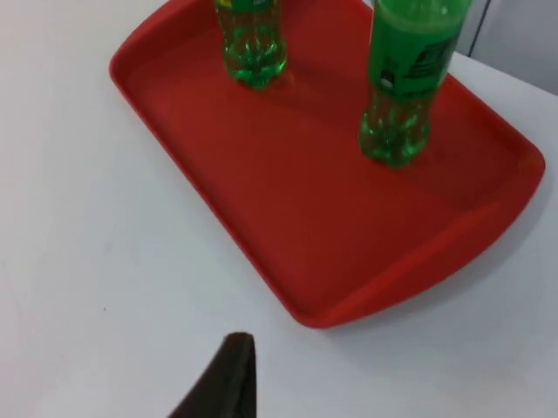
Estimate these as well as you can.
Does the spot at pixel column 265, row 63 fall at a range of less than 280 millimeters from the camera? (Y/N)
N

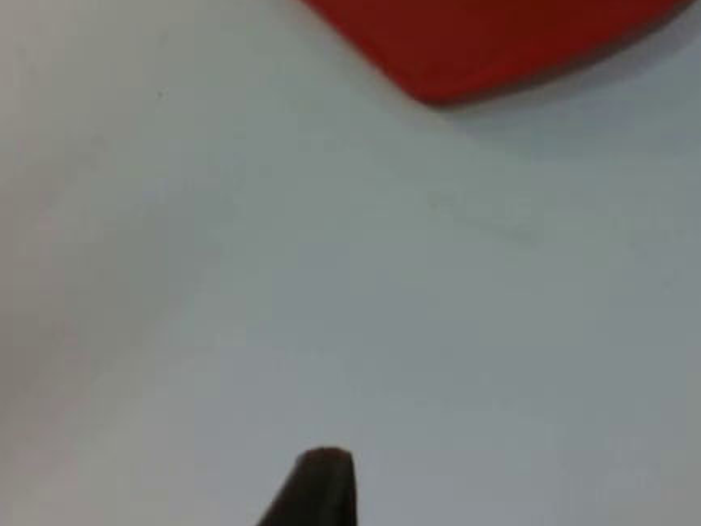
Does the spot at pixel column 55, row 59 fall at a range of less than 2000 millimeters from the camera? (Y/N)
Y

